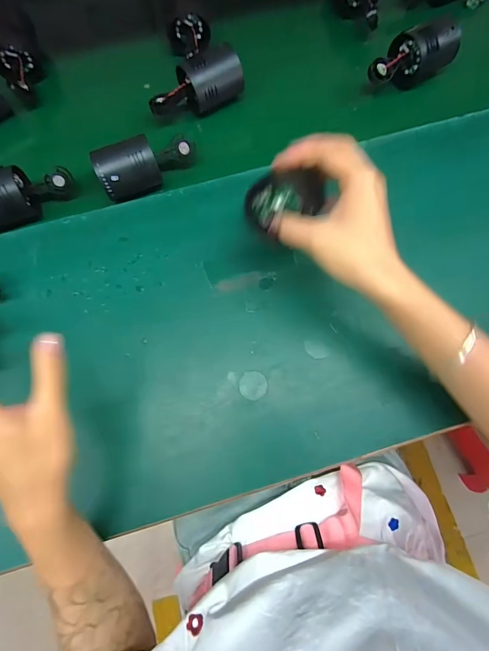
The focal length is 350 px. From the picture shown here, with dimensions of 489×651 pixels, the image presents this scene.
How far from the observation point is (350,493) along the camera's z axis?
393 mm

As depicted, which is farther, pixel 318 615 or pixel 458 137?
pixel 458 137

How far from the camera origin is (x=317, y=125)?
37.39 inches

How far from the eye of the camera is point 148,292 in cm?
39.2

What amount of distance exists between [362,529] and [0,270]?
495 millimetres

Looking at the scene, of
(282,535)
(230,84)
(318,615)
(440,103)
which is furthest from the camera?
(440,103)

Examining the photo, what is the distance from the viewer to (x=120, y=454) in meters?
0.360

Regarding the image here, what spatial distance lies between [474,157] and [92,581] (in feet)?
1.983

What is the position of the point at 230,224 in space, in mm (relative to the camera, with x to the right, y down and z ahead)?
(-16, -118, 412)

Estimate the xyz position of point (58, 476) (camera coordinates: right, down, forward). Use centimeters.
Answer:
(-13.3, 10.8, 25.2)

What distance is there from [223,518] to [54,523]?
0.241 meters

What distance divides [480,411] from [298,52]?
91.3cm

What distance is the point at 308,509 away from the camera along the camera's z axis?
0.391 metres

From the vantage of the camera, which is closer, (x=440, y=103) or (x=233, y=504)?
(x=233, y=504)

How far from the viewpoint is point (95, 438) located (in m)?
0.361

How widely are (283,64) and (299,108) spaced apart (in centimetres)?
10.8

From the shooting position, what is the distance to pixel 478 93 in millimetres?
1323

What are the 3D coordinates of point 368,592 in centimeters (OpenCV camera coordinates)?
(8.8, 19.1, 25.2)

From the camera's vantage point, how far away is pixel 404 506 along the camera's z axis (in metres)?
0.410

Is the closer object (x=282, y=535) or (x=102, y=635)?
(x=102, y=635)

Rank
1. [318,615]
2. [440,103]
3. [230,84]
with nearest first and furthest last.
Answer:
[318,615] < [230,84] < [440,103]

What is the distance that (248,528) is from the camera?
0.398 m

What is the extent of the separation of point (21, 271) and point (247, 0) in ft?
2.591
